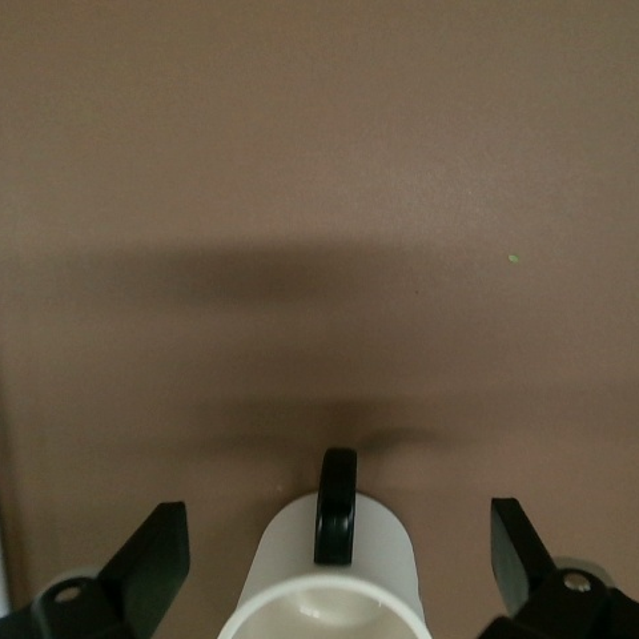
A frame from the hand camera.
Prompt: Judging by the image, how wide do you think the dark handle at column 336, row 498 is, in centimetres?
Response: That'd be about 1.6 centimetres.

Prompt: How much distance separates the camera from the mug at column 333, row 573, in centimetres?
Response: 21.4 centimetres from the camera.

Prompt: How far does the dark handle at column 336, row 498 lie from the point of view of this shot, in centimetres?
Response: Estimated at 22.8 centimetres.

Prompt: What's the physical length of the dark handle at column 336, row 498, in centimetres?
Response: It comes to about 5.6 centimetres.

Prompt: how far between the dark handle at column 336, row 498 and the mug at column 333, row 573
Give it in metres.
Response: 0.030 metres

